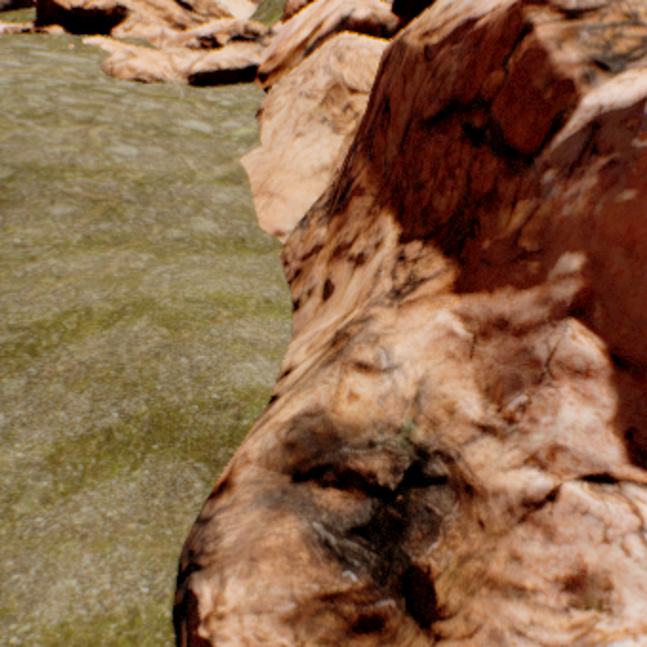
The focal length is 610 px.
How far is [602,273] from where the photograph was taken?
676 cm

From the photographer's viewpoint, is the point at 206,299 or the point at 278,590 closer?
the point at 278,590

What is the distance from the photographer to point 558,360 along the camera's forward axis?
22.0 feet

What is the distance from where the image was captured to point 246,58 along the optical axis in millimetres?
24846

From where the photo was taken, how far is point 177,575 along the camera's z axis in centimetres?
792

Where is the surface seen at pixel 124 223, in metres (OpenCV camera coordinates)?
(-4.55, -2.22, 14.83)

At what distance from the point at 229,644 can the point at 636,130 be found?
7295 mm

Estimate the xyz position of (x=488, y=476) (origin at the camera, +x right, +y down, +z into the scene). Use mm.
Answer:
(1909, 1783, 6744)

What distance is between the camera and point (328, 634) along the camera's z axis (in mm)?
7025

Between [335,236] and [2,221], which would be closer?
[335,236]

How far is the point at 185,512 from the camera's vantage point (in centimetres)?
875

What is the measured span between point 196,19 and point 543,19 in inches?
1061

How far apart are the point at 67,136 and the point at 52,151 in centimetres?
100

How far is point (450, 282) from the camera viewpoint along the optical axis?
8.65m

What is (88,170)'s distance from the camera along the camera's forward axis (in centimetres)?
1635

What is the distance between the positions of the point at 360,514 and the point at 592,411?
3.09m

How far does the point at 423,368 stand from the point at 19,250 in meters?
9.88

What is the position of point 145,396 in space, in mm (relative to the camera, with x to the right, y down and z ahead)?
(-2868, 1251, 10090)

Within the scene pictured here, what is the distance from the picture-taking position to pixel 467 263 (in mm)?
8539

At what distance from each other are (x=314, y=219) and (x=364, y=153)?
2.28m

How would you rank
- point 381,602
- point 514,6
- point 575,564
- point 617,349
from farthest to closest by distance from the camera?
point 514,6 → point 381,602 → point 617,349 → point 575,564

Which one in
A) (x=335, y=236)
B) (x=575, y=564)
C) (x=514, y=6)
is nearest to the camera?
(x=575, y=564)
